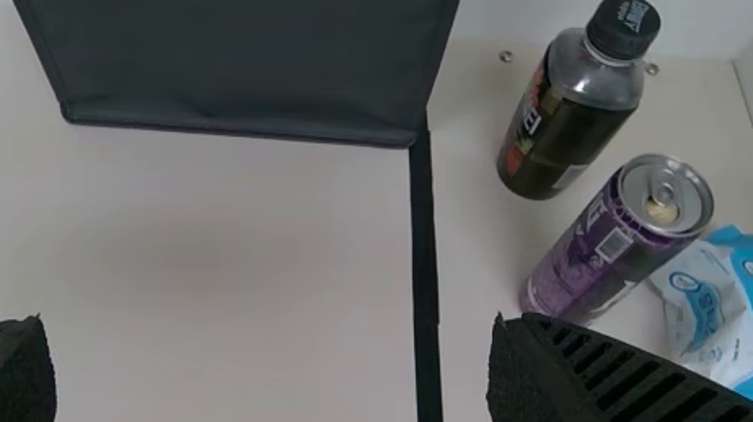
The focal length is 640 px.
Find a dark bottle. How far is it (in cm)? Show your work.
Position in the image: (574, 106)
Edges: (533, 73), (627, 120)
Size in the image = √((627 − 533)² + (120 − 73)²) = 105 px
Physical size ≈ 7.1 cm
Distance = focal length × physical size / size in the image = 640 × 7.1 / 105 = 43.3 cm
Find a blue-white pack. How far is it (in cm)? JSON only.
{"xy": [739, 316], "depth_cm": 42.2}
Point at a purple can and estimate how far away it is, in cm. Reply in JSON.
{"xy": [612, 241], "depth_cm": 36.7}
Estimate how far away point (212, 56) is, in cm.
46.2
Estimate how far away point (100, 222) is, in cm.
49.0
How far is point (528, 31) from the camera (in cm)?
59.8
